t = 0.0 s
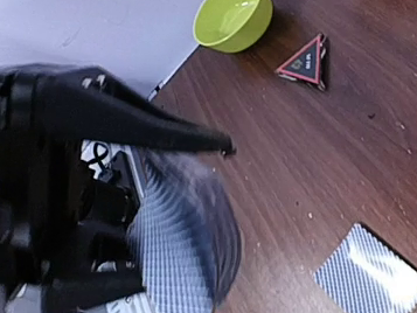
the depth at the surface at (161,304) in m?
0.143

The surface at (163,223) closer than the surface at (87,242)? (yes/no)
yes

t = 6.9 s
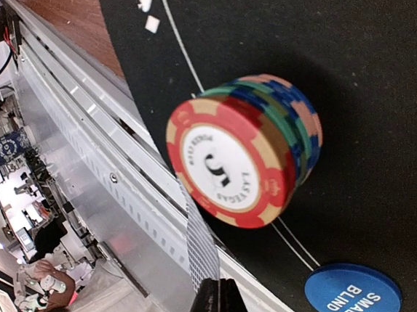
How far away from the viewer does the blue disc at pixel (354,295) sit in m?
0.083

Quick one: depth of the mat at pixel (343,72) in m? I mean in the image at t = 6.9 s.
0.056

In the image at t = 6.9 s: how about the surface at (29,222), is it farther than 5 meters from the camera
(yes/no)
no

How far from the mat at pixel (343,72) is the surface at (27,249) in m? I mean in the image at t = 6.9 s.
3.686

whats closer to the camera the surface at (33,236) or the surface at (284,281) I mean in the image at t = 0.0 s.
surface at (33,236)

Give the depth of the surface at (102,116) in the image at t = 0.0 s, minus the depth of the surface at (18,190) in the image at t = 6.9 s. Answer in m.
-2.737

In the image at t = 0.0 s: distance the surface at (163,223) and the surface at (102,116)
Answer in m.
0.045

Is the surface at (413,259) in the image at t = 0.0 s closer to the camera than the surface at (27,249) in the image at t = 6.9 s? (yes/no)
yes

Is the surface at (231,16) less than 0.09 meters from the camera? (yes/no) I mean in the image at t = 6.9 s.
yes

